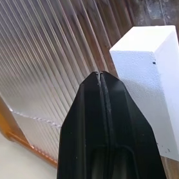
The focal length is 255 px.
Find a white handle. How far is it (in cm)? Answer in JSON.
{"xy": [160, 86], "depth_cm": 9.2}
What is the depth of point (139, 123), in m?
0.076
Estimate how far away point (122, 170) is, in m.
0.070
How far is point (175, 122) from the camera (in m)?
0.100
